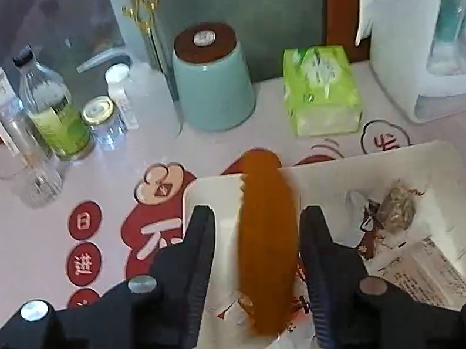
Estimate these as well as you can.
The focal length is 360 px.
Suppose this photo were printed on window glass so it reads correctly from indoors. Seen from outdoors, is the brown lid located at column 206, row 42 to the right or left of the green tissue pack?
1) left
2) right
2
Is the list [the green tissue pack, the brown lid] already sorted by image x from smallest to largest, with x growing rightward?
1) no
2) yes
1
